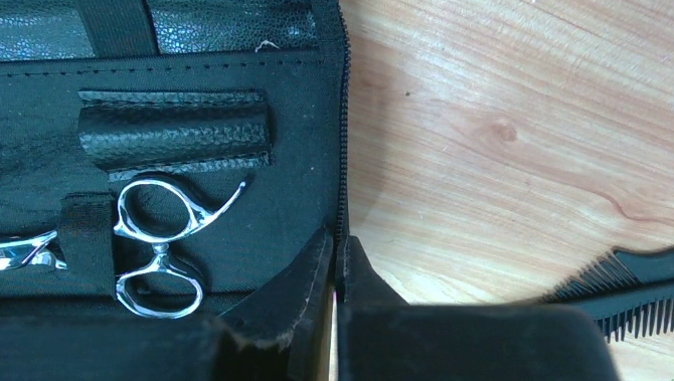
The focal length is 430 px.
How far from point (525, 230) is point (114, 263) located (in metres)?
0.146

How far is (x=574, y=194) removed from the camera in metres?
0.147

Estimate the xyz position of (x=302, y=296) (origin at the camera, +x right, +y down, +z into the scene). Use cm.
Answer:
(-0.7, 2.2, 8.9)

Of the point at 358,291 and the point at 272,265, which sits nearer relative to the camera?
the point at 358,291

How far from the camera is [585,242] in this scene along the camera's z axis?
156 millimetres

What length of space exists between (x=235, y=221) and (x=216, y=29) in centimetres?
6.2

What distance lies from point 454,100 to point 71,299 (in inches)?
6.03

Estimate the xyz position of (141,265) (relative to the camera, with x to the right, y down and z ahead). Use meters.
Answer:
(-0.069, 0.027, 0.155)

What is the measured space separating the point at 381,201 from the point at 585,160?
0.229 feet

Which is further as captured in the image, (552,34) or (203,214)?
(203,214)

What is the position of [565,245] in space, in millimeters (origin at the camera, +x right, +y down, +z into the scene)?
(85, 21, 157)

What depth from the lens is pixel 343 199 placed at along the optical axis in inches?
5.58

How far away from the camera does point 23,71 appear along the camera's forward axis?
13.0 centimetres

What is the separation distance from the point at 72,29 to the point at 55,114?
0.027m

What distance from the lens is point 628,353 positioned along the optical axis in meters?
0.183

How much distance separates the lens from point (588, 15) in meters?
0.120

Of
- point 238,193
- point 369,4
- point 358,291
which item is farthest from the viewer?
point 238,193

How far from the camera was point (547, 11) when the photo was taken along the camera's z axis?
0.120 meters

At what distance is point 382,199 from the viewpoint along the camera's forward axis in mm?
150

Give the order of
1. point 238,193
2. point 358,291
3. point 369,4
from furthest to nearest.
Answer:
point 238,193
point 369,4
point 358,291

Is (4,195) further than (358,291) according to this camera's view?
Yes

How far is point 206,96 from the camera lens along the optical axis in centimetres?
13.0

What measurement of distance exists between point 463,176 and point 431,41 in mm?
46
